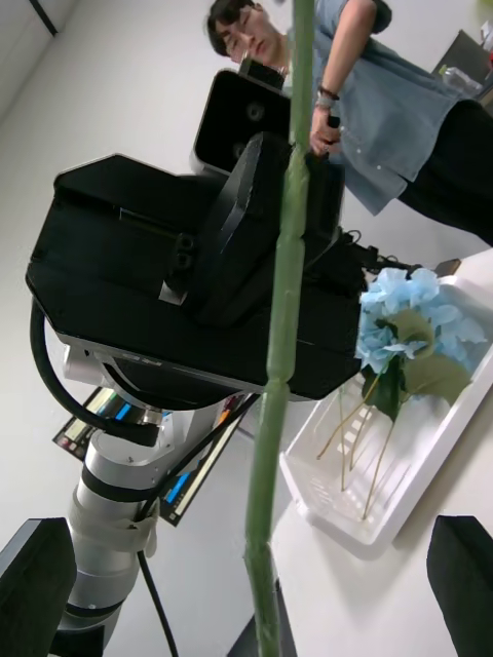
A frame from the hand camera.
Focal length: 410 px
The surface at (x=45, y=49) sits 218 centimetres from the camera.
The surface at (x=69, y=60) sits 218 centimetres from the camera.
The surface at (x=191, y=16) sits 217 centimetres from the camera.
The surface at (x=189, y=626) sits 233 centimetres from the camera.
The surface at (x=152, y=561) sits 230 centimetres from the camera.
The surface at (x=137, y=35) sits 217 centimetres from the camera.
